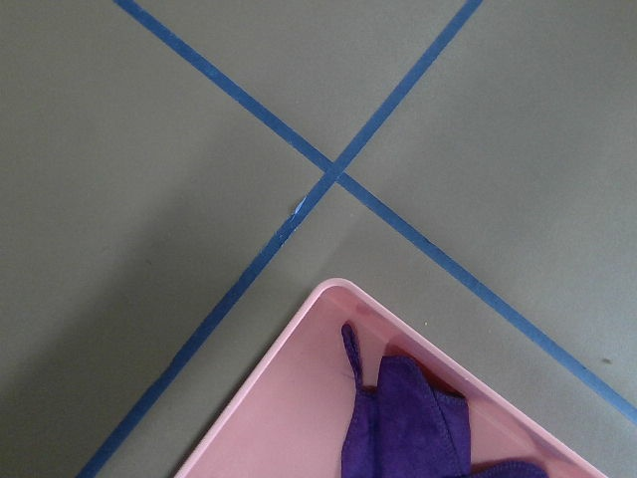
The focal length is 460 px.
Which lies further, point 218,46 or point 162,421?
point 218,46

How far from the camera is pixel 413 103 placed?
1.189ft

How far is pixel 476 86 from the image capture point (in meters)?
0.368

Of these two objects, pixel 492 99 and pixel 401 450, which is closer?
pixel 401 450

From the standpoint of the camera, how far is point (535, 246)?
1.190ft

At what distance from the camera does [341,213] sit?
0.350m

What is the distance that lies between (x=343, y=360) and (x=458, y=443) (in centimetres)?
10.0

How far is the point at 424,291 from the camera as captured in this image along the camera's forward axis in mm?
352

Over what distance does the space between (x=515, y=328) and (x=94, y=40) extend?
0.387 metres

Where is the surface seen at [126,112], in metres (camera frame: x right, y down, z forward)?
(-0.143, -0.093, 0.341)

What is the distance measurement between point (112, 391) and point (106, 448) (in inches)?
1.54

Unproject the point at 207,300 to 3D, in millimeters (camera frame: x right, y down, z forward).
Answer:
(-82, 46, 336)

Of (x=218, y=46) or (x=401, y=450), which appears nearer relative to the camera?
(x=401, y=450)

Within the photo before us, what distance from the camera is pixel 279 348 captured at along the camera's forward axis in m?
0.328

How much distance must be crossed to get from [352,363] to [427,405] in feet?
0.196

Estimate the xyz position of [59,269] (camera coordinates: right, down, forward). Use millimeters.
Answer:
(-186, 23, 328)

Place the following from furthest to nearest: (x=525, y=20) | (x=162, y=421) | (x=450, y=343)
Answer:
(x=525, y=20) > (x=450, y=343) > (x=162, y=421)

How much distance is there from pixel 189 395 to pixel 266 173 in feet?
0.560

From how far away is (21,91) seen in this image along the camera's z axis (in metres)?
0.335

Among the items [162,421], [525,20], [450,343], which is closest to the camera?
[162,421]

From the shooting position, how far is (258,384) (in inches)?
13.07

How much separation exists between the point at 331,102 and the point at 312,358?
0.195 meters

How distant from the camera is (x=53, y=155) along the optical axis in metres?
0.333
